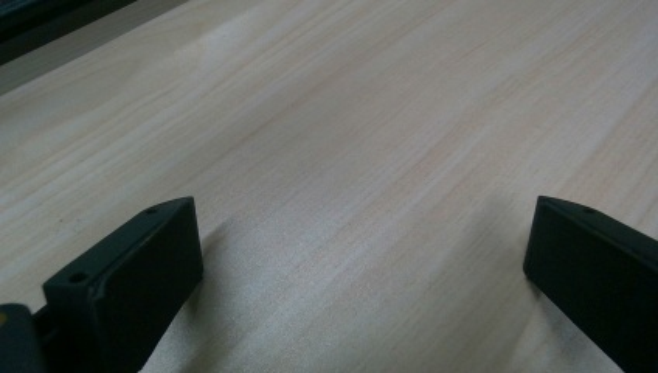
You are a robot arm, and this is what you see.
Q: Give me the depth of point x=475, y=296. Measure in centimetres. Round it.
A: It's about 10 centimetres away.
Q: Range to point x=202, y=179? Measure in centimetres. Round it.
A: Approximately 12 centimetres.
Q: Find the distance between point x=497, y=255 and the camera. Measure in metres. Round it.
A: Roughly 0.11 metres.
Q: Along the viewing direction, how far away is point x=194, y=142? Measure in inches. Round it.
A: I'd estimate 5 inches.
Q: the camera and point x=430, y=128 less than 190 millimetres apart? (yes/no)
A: yes
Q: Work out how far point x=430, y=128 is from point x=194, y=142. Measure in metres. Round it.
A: Somewhere around 0.09 metres.
